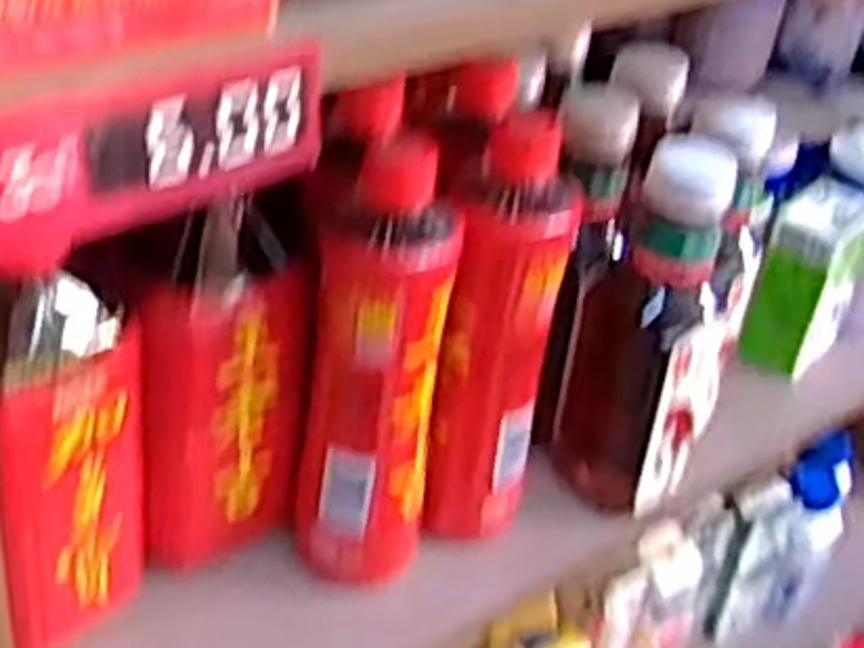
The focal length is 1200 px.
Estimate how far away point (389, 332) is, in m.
0.523
